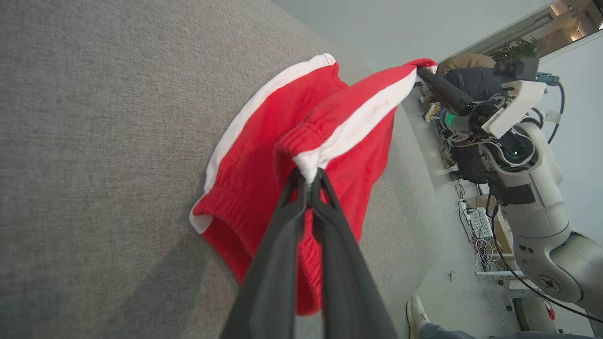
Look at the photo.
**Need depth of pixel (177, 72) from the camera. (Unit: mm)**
163 mm

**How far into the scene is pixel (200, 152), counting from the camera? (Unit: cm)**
15.7 cm

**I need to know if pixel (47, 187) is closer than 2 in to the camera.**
no

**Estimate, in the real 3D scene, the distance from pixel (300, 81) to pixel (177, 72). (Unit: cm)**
13.2 cm

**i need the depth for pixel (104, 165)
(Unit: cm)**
11.6 cm

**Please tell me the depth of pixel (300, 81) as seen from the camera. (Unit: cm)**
25.7 cm

